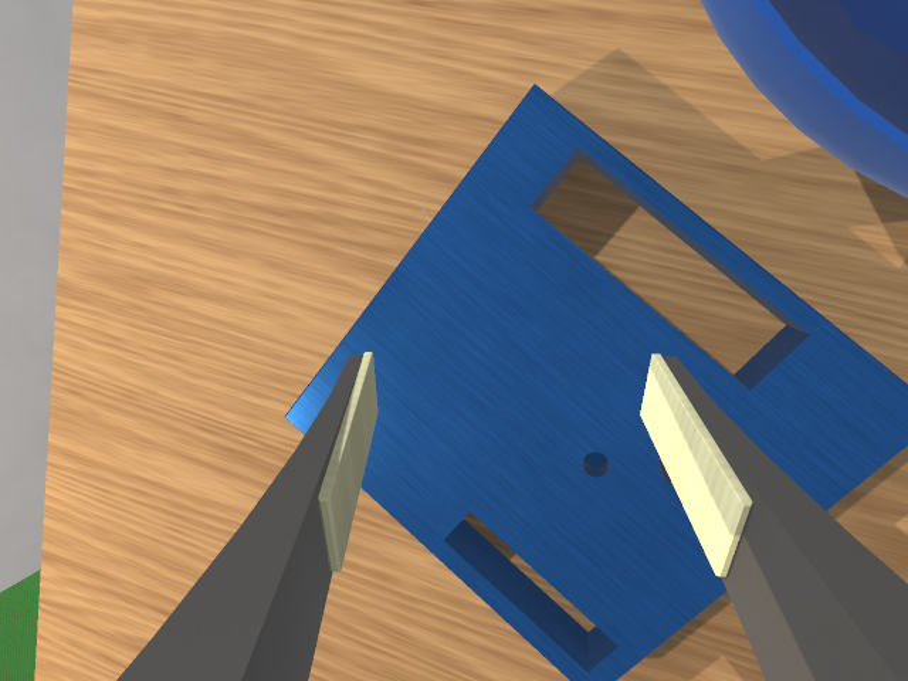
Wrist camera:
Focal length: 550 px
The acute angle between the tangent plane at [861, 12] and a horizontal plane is 0 deg.
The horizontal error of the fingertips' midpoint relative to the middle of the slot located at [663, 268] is 41 mm.
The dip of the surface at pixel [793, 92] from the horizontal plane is 86 deg.
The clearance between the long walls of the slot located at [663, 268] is 19 mm.
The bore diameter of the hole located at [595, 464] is 7 mm.
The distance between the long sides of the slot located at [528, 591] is 13 mm.
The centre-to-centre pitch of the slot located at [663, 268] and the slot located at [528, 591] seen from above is 103 mm.
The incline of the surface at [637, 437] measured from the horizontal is 0 deg.
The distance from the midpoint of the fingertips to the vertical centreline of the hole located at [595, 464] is 37 mm.
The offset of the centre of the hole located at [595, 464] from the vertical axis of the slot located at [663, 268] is 57 mm.
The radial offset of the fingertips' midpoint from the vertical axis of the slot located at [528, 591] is 74 mm.
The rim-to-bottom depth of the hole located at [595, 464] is 8 mm.
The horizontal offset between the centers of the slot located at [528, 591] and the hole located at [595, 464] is 46 mm.
